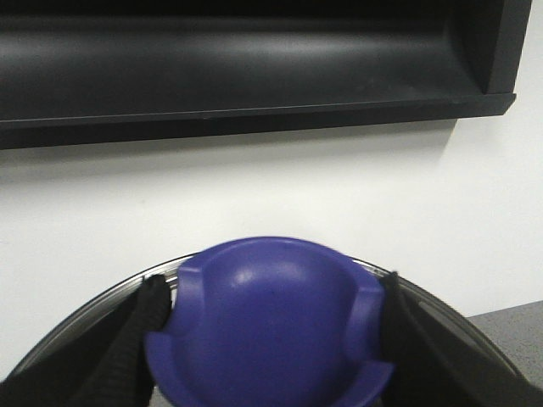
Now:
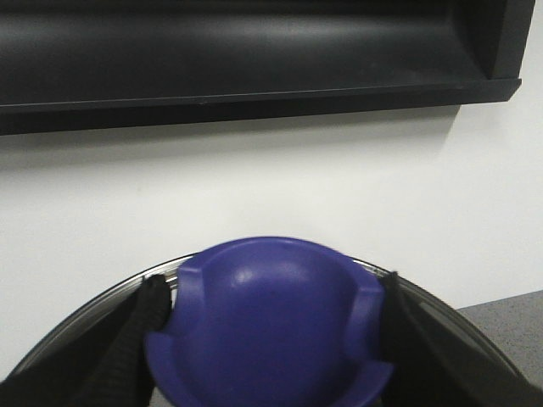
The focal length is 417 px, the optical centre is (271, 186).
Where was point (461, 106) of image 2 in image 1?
[458, 120]
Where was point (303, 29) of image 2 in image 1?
[303, 45]
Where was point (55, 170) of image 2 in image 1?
[60, 182]
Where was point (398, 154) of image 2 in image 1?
[396, 167]
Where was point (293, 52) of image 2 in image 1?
[294, 68]
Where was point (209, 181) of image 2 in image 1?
[211, 193]
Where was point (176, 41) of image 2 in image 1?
[179, 58]
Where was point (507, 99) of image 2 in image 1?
[503, 113]
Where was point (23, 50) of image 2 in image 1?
[31, 67]
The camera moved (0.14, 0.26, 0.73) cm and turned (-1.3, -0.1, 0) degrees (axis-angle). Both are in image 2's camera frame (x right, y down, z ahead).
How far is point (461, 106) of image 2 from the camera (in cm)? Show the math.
Same point in image 1: (458, 120)
Lens distortion: small
Without the rotation = (458, 120) rotated by (1.3, 0.1, 0) degrees = (460, 110)
Disparity in y = 110 - 106 = 4 px, too small to triangulate
Estimated depth ≈ 49.3 cm
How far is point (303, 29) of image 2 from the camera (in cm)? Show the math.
Same point in image 1: (303, 45)
Lens distortion: small
Without the rotation = (303, 45) rotated by (1.3, 0.1, 0) degrees = (304, 34)
Disparity in y = 34 - 29 = 5 px, too small to triangulate
Estimated depth ≈ 38.1 cm
